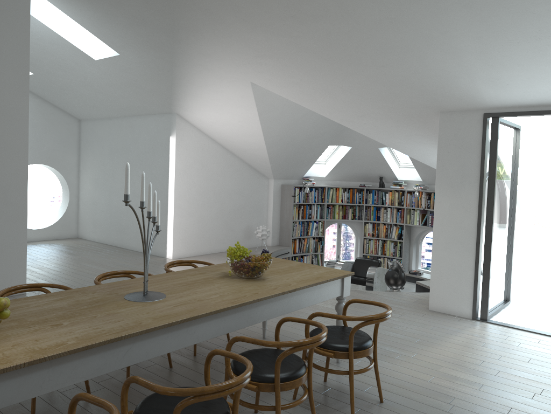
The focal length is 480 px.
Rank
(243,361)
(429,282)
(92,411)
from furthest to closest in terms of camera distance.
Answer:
(429,282) → (92,411) → (243,361)

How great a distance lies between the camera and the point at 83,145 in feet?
34.6

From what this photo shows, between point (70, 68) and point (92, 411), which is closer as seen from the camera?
point (92, 411)

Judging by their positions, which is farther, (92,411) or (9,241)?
(9,241)

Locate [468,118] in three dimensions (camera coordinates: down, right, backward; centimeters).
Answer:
(-87, 228, -562)

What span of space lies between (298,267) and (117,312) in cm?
187

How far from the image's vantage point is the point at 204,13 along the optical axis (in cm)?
537

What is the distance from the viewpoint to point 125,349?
245 cm

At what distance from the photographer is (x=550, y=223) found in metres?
20.4

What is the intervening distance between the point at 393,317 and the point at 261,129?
386 cm

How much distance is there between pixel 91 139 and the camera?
406 inches

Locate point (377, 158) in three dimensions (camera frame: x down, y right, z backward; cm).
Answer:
(-74, 224, -1046)

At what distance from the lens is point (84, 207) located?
10.5 m

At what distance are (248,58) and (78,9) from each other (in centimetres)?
228

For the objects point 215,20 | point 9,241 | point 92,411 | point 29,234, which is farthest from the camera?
point 29,234

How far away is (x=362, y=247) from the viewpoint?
11097 millimetres

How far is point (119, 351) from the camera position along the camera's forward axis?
2424 mm

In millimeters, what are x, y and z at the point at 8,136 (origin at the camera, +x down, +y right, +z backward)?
(-679, -3213, -5736)

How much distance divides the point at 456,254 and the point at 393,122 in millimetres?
1917

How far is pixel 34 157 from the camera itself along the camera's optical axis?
9.89 m

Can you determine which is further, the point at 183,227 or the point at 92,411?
the point at 183,227

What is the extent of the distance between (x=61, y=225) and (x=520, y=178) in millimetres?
18916

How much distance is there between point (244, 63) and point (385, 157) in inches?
204
